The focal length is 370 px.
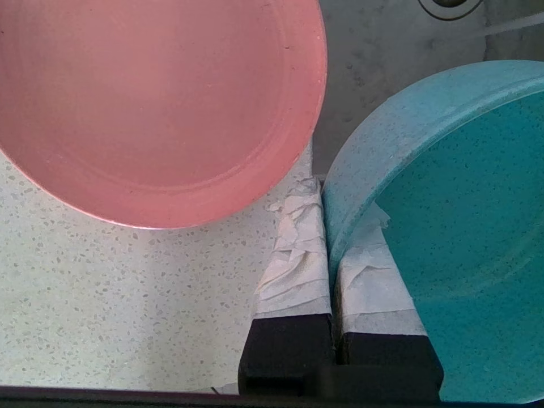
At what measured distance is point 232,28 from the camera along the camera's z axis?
0.765ft

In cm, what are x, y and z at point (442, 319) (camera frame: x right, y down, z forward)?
(8.2, 5.5, 17.2)

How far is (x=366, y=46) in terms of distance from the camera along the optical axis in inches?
18.60

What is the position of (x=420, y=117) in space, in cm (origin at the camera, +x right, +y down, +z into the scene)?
(4.0, -2.3, 9.7)

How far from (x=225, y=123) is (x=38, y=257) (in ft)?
0.535

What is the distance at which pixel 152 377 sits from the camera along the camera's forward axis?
0.316m

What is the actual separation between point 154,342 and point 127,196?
0.132m

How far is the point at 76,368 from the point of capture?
29.9 centimetres

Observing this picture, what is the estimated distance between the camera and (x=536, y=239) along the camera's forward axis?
16.6 centimetres

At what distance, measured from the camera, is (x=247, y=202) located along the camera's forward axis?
0.824 feet

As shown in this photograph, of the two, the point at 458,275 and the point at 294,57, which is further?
the point at 294,57

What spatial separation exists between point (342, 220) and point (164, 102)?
0.182 m

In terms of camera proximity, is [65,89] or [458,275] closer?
[458,275]

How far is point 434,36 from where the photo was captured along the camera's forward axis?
0.488 metres

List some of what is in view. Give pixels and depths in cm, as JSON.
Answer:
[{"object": "teal bowl", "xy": [489, 226], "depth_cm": 16.6}]

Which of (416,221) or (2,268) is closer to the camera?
(416,221)

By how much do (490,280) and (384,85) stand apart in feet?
1.259

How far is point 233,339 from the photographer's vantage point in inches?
12.67
